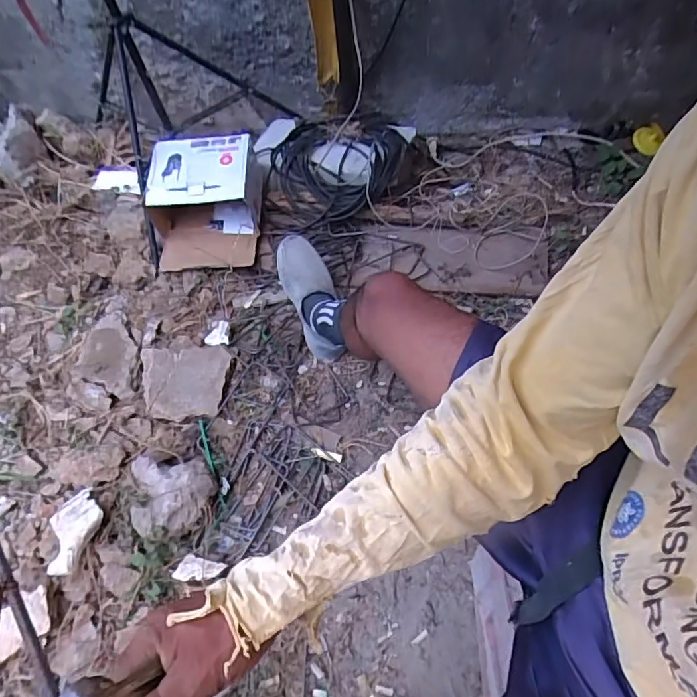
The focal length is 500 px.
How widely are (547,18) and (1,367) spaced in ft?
4.852

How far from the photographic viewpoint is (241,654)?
0.332 metres

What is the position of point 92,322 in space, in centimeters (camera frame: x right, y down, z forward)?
(-53.8, -5.5, 106.0)

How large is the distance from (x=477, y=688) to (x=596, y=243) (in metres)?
0.685

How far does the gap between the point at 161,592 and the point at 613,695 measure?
68.1 centimetres

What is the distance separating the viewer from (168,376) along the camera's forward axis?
3.168 feet

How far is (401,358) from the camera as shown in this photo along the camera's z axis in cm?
58.1

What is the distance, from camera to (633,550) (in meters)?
0.354

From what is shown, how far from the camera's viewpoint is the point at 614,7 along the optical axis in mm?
1214

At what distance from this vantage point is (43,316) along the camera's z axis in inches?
41.71

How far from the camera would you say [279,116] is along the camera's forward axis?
1.387m

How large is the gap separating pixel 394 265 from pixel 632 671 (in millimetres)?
916

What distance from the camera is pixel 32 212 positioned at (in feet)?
3.826

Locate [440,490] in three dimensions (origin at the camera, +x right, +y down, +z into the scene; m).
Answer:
(0.067, 0.103, 0.368)

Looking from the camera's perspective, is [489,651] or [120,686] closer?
[120,686]

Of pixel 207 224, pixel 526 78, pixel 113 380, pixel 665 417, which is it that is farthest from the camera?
pixel 526 78

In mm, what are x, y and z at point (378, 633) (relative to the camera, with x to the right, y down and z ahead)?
(45, 435, 769)

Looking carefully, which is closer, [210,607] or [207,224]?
[210,607]

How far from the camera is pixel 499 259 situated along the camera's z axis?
3.708 feet

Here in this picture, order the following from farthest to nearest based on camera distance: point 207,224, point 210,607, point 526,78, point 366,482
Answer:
point 526,78 → point 207,224 → point 366,482 → point 210,607

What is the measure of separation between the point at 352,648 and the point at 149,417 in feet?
1.793

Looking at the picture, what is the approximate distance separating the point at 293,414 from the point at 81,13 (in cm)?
106.0

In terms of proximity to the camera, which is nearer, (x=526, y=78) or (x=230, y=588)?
(x=230, y=588)
